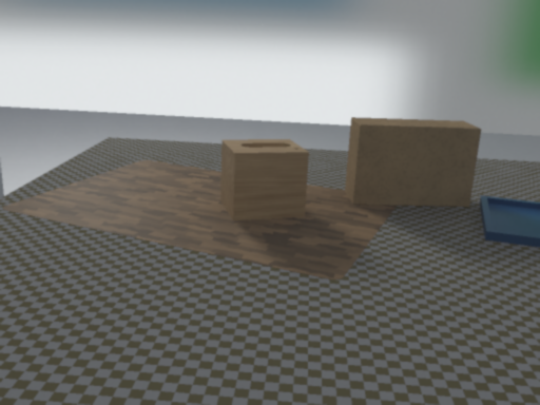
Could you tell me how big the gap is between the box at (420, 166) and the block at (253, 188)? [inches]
2.9
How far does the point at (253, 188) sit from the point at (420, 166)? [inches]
8.3
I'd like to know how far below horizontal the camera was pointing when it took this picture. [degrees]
17
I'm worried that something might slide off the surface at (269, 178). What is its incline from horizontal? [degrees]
90
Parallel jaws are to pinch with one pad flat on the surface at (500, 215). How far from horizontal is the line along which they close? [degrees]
90
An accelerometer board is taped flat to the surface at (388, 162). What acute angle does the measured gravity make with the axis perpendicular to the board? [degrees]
90
